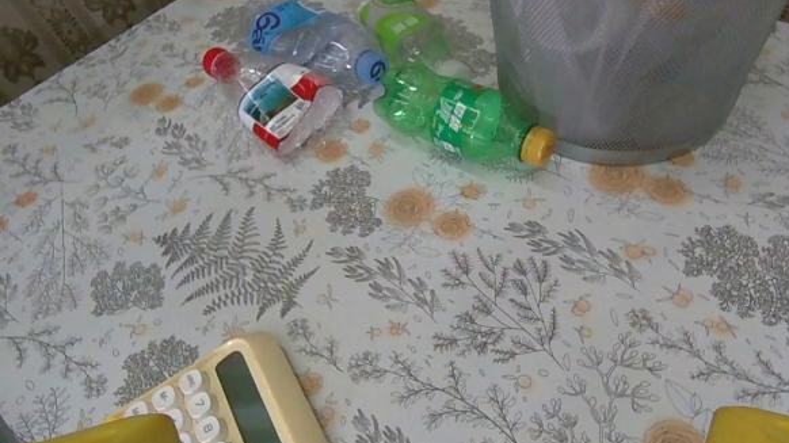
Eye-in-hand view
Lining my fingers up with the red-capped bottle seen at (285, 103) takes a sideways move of 13.8 centimetres to the left.
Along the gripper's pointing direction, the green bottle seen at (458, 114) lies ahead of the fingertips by 35.2 centimetres.
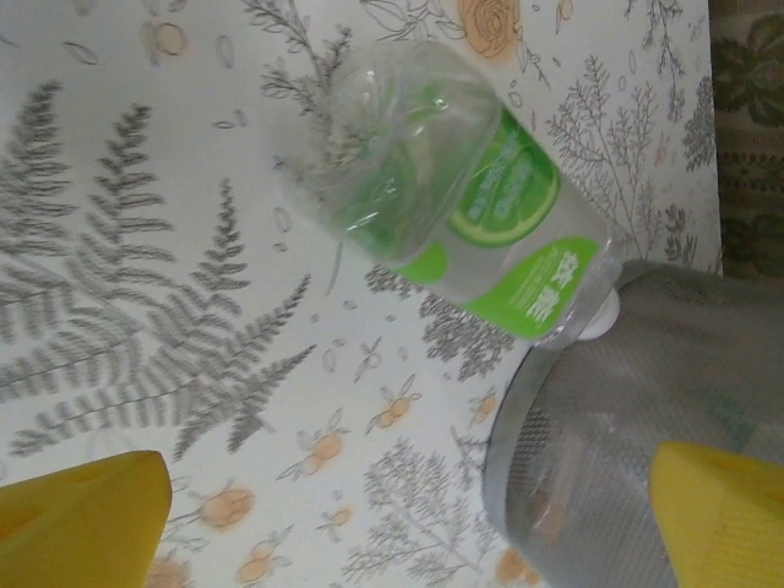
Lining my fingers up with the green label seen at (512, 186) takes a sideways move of 3.1 centimetres to the right.
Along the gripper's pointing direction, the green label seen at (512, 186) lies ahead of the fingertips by 6.4 centimetres.
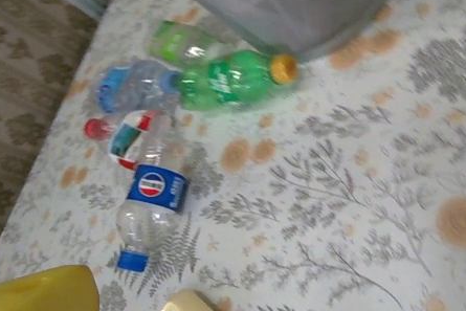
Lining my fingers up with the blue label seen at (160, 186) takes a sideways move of 14.7 centimetres to the left.
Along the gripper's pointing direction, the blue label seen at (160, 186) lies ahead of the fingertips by 31.3 centimetres.
